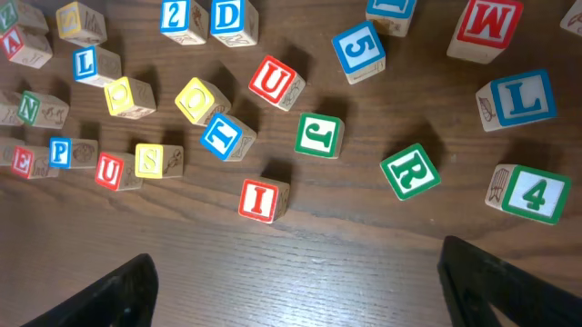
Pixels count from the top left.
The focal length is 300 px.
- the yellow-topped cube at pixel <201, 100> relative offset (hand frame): Left by 2.9 in, up by 0.6 in and forward by 6.8 in
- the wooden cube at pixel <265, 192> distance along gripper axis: 5.0 in
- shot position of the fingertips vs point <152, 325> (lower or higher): Higher
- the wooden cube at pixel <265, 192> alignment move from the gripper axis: Left by 0.7 in and down by 1.8 in
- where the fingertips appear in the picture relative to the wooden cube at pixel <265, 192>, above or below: Below
